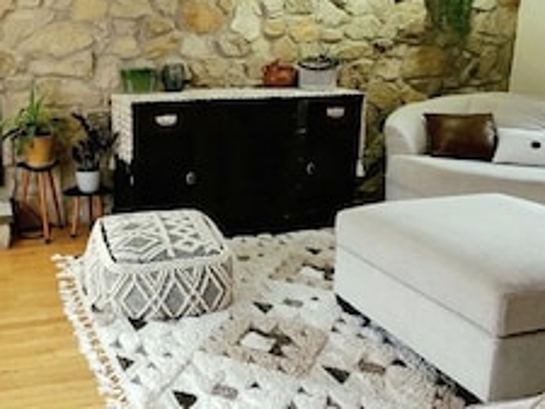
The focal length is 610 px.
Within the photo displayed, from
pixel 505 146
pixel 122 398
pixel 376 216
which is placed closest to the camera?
pixel 122 398

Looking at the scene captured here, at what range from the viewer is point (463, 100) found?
167 inches

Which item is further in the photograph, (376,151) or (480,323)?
(376,151)

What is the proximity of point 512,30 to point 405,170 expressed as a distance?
66.4 inches

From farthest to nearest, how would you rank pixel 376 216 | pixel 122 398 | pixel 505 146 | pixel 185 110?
pixel 505 146
pixel 185 110
pixel 376 216
pixel 122 398

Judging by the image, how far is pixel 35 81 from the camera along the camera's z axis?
330cm

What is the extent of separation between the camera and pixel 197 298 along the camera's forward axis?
8.29ft

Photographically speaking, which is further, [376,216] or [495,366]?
[376,216]

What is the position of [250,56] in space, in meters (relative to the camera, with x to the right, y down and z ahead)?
(-0.17, -0.97, 3.94)

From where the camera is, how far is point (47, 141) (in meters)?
3.18

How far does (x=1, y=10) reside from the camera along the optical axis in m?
3.11

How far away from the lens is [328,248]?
11.4 ft

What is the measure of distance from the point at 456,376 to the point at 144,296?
1.12 metres

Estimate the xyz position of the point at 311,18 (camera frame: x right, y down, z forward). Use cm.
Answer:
(22, -123, 406)

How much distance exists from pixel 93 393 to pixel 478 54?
12.5ft

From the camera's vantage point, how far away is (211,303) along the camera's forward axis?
258 centimetres

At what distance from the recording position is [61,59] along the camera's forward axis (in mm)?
3341

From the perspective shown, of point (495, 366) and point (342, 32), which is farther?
point (342, 32)

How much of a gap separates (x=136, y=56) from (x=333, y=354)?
2.14 metres

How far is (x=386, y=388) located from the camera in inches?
86.8

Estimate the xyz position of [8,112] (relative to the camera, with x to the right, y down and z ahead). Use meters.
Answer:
(-1.54, -0.54, 3.27)

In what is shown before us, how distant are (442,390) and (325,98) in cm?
194

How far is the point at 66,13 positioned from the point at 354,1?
6.34 ft
